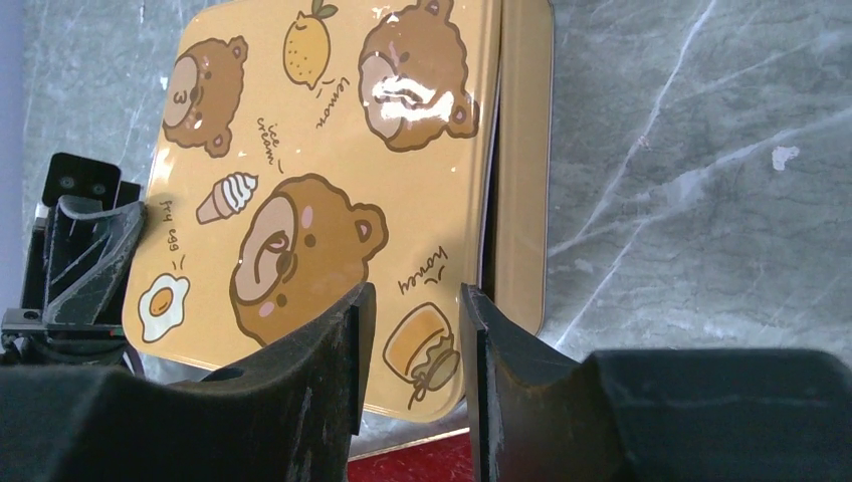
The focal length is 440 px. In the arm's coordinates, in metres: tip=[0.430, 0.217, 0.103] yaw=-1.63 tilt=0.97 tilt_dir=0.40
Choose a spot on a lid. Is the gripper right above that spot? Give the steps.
Lid: pixel (317, 183)
Going straight down, the gripper lands at: (432, 290)
Gap right in the image ≈ -0.057 m
Gap up in the image ≈ 0.041 m
Image right, in the arm's axes = (cos(yaw), sin(yaw)) = (cos(-1.63), sin(-1.63)) = (-0.059, -0.998)
Image up, in the arm's axes = (-sin(yaw), cos(yaw)) = (0.998, -0.059)
Move = gap right · image right + gap up · image up = -0.057 · (-0.059, -0.998) + 0.041 · (0.998, -0.059) = (0.044, 0.054) m
Goal = tip + move = (0.430, 0.217) + (0.044, 0.054) = (0.474, 0.271) m
Length of the move = √(0.044² + 0.054²) = 0.070 m
Lined up (within 0.02 m)? 0.070 ≥ 0.02, so no
